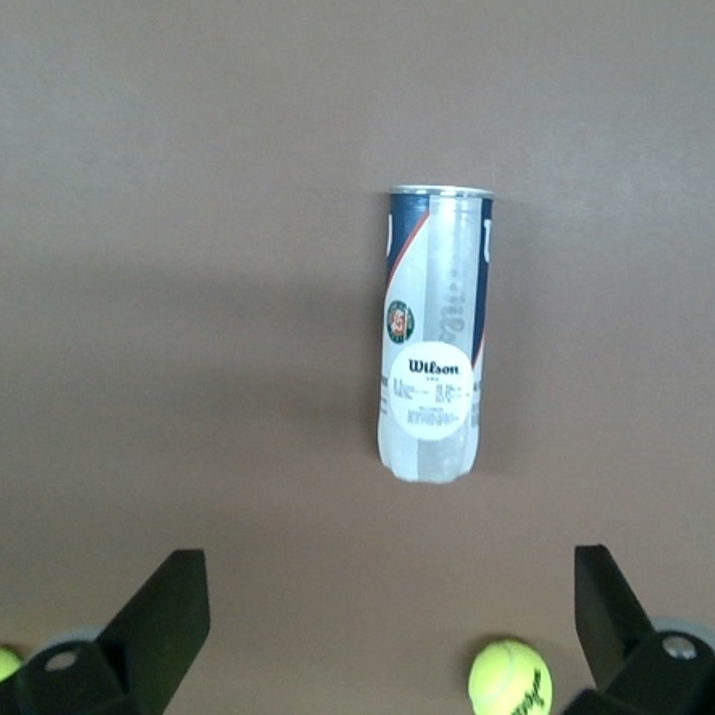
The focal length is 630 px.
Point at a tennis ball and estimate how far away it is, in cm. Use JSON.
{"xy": [510, 678], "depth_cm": 48.4}
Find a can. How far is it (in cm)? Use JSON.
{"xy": [438, 238], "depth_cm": 41.7}
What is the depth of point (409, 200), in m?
0.419
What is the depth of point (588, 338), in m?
0.490
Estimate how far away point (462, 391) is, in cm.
43.7
